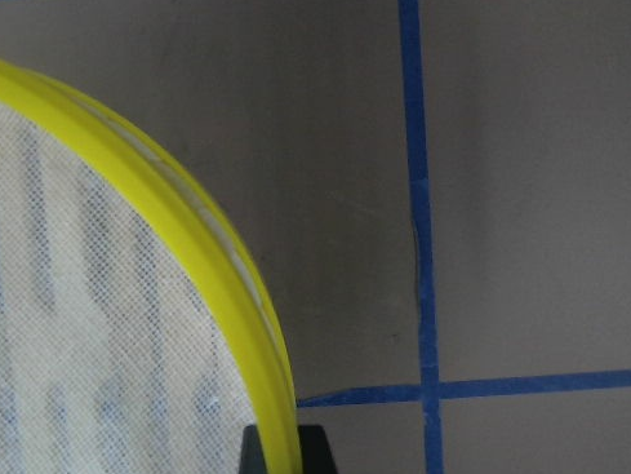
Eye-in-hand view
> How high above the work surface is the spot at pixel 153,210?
20.9 cm.
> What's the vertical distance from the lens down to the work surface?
32.5 cm.
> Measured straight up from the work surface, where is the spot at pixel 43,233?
17.5 cm.
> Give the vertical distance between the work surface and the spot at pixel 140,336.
17.6 cm.
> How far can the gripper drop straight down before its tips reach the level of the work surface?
17.5 cm.
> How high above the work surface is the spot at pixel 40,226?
17.6 cm.
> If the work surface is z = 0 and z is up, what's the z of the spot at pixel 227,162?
0.0 cm.
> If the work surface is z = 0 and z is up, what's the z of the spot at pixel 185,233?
20.9 cm.
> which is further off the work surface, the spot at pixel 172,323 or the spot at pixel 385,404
The spot at pixel 172,323.
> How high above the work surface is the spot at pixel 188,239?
20.9 cm.
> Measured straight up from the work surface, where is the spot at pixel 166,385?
17.6 cm.
